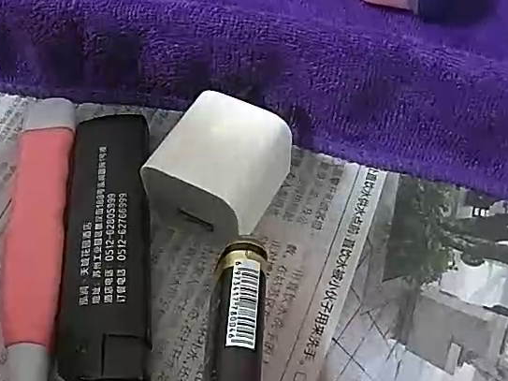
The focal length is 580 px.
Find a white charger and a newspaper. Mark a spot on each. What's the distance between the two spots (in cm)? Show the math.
White charger: pixel (218, 168), depth: about 13.2 cm
Newspaper: pixel (478, 329), depth: about 13.2 cm
Difference across the image: about 7.5 cm
Depth difference = 13.2 - 13.2 = 0.0 cm
Distance = sqrt(difference across the image^2 + depth difference^2) = sqrt(7.5^2 + 0.0^2) = 7.5 cm
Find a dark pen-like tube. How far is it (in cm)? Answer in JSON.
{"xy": [234, 337], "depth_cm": 11.9}
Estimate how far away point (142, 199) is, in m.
0.144
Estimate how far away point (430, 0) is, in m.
0.173
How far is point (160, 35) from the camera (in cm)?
14.4
